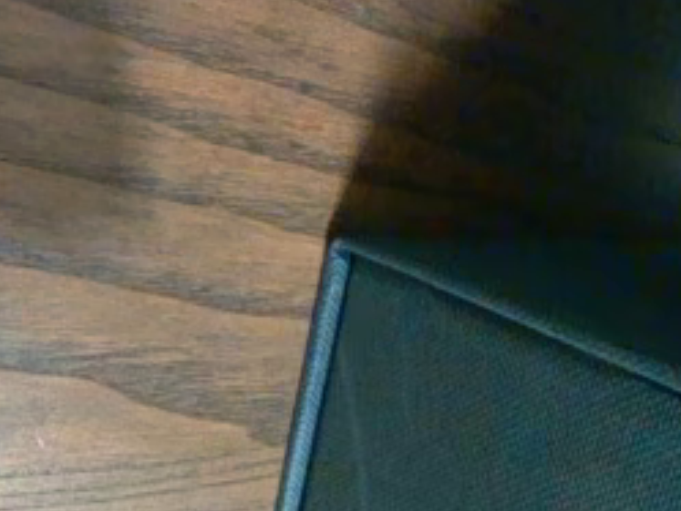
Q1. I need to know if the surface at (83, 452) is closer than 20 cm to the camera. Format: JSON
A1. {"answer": true}

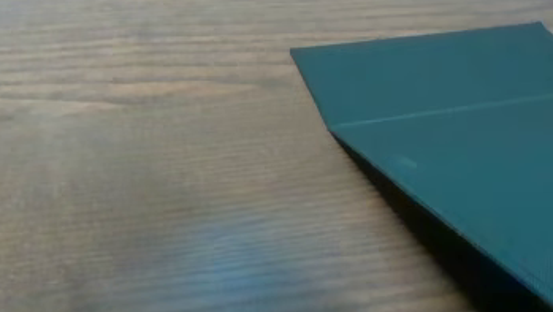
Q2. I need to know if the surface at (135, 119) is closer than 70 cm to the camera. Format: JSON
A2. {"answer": true}

